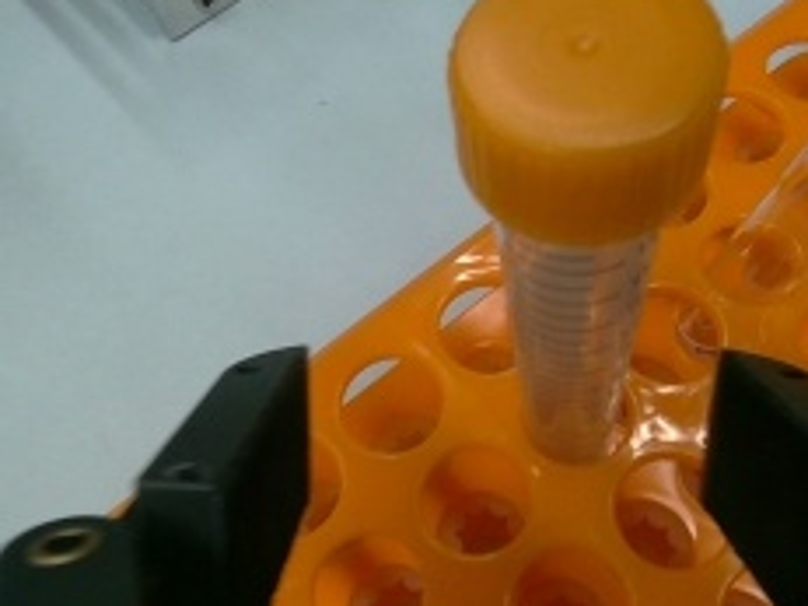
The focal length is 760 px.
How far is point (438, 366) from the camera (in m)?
0.135
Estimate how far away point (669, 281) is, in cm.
13.8
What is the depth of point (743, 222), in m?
0.142
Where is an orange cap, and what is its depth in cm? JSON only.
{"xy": [589, 43], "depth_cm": 5.6}
